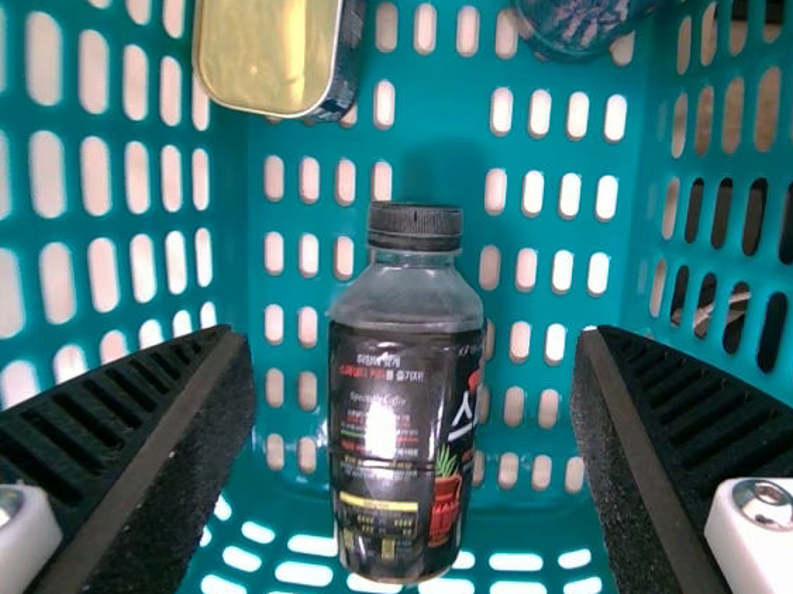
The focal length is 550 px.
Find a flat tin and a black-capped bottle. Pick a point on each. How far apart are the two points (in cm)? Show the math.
Flat tin: pixel (271, 35), depth ≈ 21.0 cm
Black-capped bottle: pixel (400, 428), depth ≈ 21.7 cm
Difference in the image plane ≈ 16.0 cm
Depth difference = 21.7 - 21.0 = 0.7 cm
Straight-line distance = √(difference in the image plane² + depth difference²) = √(16.0² + 0.7²) = 16.0 cm
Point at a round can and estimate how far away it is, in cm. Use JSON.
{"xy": [585, 6], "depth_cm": 17.5}
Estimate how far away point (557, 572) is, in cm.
26.3
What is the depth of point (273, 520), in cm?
28.3
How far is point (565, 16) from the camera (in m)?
0.192
